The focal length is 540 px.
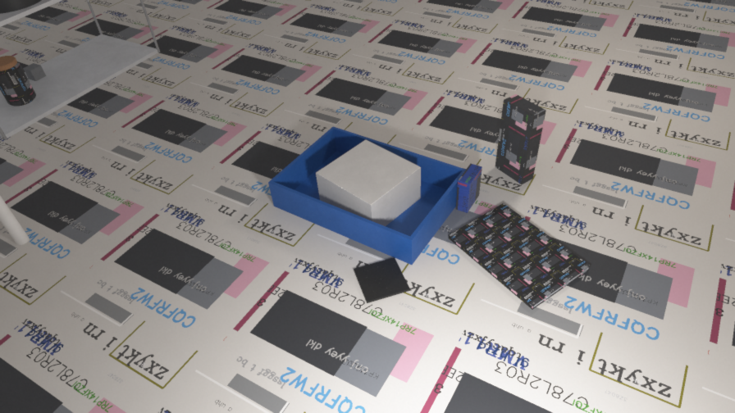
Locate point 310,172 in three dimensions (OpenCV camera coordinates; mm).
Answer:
(-145, -87, 1377)

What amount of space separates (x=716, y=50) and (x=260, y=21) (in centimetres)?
160.3

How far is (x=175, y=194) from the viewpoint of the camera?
1.358m

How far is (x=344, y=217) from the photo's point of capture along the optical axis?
117.0cm

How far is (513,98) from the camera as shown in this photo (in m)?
1.233

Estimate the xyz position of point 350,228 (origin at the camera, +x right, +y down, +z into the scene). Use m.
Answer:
(-0.037, 0.047, 1.182)

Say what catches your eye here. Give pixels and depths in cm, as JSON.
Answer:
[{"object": "box", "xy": [519, 138], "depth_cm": 124.3}, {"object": "tile", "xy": [381, 279], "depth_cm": 110.7}]

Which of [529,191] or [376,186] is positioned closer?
[376,186]

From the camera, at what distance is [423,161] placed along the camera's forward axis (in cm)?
129.6

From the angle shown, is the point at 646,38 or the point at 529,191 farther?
the point at 646,38

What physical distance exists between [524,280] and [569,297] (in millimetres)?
89

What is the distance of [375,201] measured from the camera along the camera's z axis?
1.149 meters

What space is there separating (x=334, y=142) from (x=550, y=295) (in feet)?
2.204

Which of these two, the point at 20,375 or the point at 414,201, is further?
the point at 414,201

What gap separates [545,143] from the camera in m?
1.426

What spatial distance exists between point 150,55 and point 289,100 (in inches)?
25.26

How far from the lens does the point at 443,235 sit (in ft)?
3.932

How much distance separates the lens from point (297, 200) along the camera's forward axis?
4.041 feet
